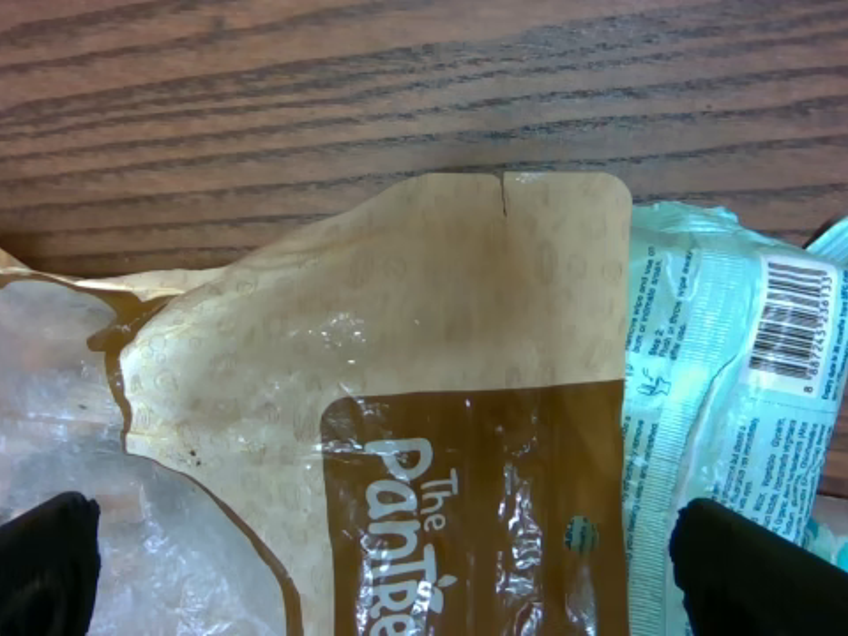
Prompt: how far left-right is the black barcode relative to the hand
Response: Right by 8.3 cm.

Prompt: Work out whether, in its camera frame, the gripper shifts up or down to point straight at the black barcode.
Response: Up.

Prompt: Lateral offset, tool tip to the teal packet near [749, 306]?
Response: Right by 7.4 cm.

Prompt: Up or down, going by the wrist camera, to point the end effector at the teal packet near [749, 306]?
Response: Up.

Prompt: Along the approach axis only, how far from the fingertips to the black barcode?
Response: Roughly 3.9 cm.

